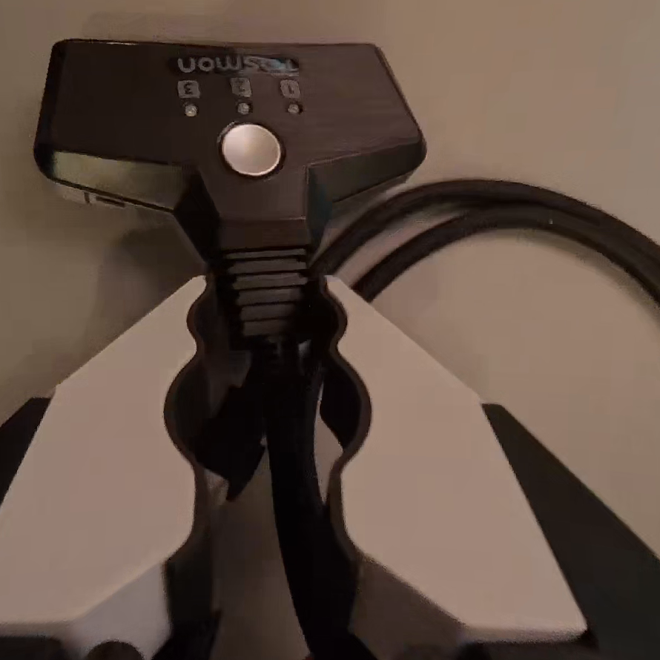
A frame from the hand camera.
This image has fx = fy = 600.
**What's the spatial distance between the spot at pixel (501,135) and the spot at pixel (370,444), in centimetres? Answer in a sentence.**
In the real scene, the spot at pixel (501,135) and the spot at pixel (370,444) are separated by 14.3 centimeters, point to point.

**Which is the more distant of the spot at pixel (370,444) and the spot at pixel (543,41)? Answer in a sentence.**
Between the spot at pixel (370,444) and the spot at pixel (543,41), the greater distance from the camera belongs to the spot at pixel (543,41).

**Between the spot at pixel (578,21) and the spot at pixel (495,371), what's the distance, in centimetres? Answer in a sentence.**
Between the spot at pixel (578,21) and the spot at pixel (495,371), the distance is 12.3 centimeters.

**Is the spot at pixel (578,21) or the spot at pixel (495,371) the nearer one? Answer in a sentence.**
When the spot at pixel (578,21) and the spot at pixel (495,371) are compared by distance to the camera, the closer is the spot at pixel (495,371).

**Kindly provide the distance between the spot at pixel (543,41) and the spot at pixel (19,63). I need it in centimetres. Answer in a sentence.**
The actual distance between the spot at pixel (543,41) and the spot at pixel (19,63) is close to 16.4 centimeters.

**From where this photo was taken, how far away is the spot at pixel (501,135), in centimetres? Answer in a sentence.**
The z-distance from the camera to the spot at pixel (501,135) is 19.7 centimeters.

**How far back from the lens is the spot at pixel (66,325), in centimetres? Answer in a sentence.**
The camera is separated from the spot at pixel (66,325) by 15.2 centimeters.

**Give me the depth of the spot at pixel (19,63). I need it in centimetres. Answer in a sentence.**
Along the camera's viewing axis, the spot at pixel (19,63) is 16.1 centimeters out.

